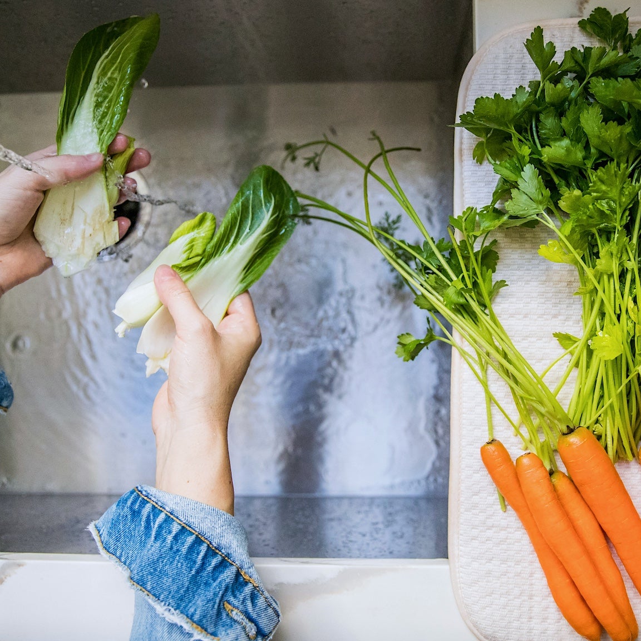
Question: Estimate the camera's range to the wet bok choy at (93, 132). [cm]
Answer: Roughly 51.0 centimeters.

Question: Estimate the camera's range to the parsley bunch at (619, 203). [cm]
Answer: Roughly 46.2 centimeters.

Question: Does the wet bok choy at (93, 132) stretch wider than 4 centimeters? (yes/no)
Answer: Yes.

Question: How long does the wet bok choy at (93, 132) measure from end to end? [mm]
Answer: Roughly 179 millimeters.

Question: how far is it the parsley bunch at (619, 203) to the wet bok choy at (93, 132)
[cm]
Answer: Roughly 35.0 centimeters.

